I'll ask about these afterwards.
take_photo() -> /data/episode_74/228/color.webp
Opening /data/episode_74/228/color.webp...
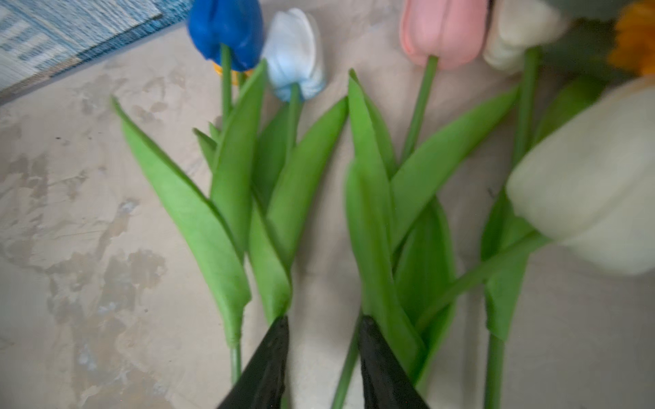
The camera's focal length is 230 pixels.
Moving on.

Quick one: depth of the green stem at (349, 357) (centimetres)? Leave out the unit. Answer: 11.0
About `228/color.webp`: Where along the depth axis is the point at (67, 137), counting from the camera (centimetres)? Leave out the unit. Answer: 22.1
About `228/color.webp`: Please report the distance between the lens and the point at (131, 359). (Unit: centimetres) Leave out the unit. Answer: 15.2
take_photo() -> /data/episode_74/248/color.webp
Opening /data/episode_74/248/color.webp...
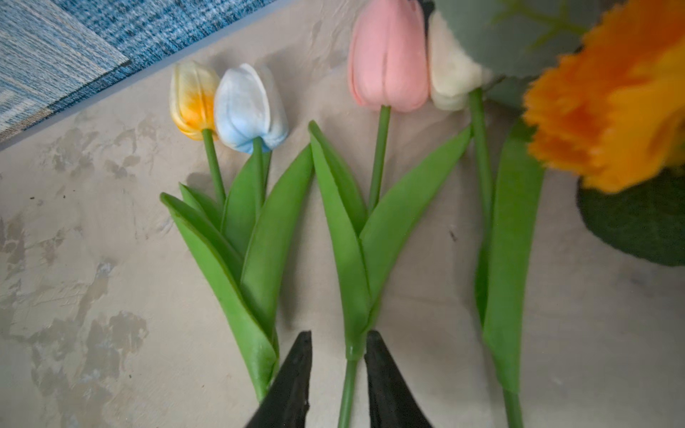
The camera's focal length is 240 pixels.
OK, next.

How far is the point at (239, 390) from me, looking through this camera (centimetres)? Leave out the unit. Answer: 13.1
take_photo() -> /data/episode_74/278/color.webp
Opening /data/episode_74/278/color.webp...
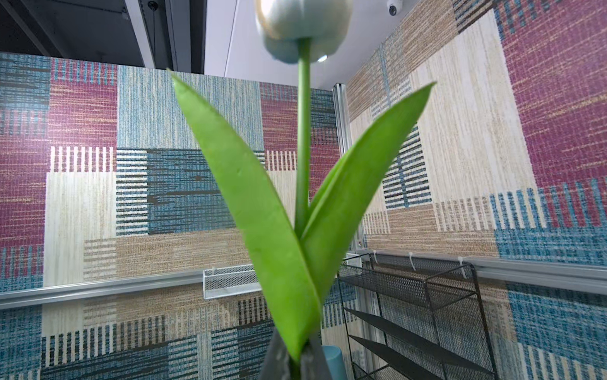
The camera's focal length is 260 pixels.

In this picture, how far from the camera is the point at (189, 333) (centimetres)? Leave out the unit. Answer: 66.8
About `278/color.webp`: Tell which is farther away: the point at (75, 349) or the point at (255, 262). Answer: point at (75, 349)
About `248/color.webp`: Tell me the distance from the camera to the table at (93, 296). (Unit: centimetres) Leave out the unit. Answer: 18.0
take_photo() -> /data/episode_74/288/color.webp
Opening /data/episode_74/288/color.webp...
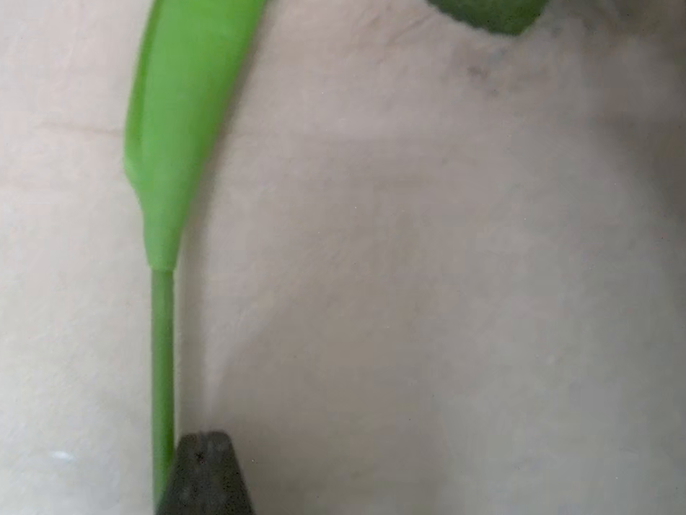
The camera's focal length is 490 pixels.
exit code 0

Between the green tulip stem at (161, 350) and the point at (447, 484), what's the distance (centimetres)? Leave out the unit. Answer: 6.0
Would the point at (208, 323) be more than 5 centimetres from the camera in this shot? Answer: yes
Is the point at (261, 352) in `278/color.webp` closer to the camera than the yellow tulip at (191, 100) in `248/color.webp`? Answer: no
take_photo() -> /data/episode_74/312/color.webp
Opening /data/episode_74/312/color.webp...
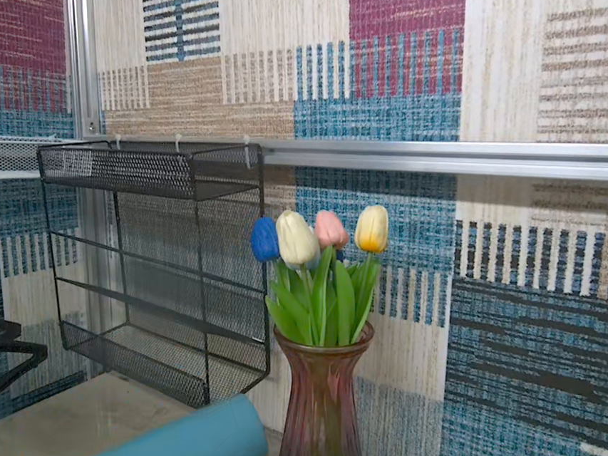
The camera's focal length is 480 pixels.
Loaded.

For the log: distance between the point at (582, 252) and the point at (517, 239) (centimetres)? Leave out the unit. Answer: 6.0
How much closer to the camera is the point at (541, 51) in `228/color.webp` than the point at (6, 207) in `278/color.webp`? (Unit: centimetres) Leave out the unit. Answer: 46.9
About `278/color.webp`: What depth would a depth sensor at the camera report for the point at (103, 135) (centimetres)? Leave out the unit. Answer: 65.1
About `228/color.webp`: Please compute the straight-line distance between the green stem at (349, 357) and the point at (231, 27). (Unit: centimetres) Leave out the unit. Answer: 15.0
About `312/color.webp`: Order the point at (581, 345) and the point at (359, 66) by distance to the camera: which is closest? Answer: point at (581, 345)
